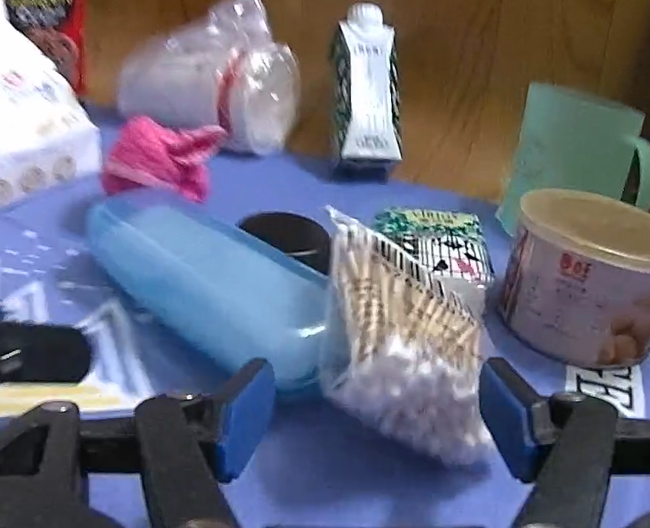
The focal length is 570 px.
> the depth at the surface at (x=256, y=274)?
0.211 metres.
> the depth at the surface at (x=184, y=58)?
0.439 metres.
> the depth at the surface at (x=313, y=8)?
0.474 metres.
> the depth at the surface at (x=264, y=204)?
0.358 metres.
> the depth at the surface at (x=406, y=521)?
0.157 metres.
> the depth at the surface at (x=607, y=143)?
0.302 metres.
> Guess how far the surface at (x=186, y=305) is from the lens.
0.212 metres.
